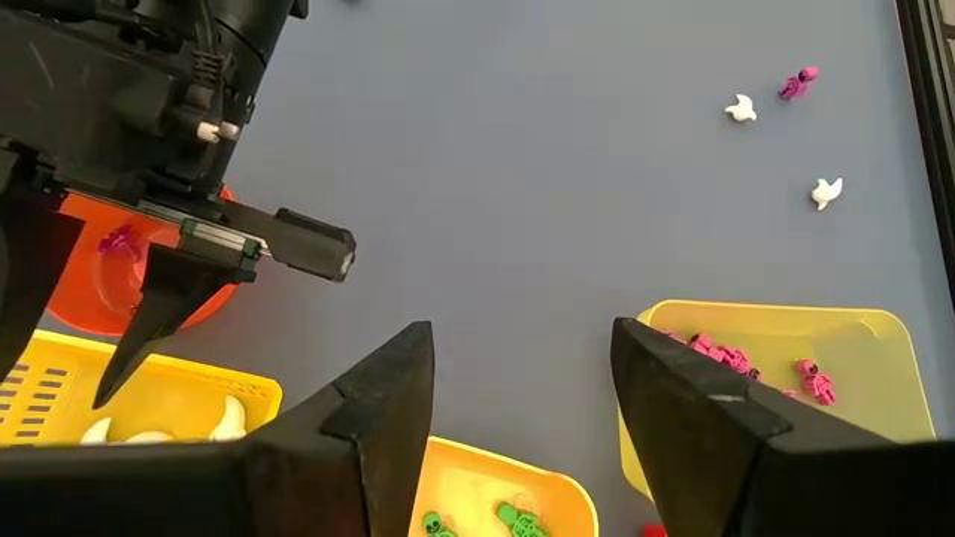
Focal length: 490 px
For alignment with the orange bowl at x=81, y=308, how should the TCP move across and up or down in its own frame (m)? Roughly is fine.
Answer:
0.25 m to the left, 0.07 m down
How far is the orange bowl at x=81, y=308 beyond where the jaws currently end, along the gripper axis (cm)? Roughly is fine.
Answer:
roughly 17 cm
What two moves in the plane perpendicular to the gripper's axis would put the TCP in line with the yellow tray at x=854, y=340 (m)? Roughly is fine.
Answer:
0.26 m to the right, 0.11 m down
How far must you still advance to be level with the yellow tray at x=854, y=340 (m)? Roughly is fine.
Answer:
roughly 0.21 m
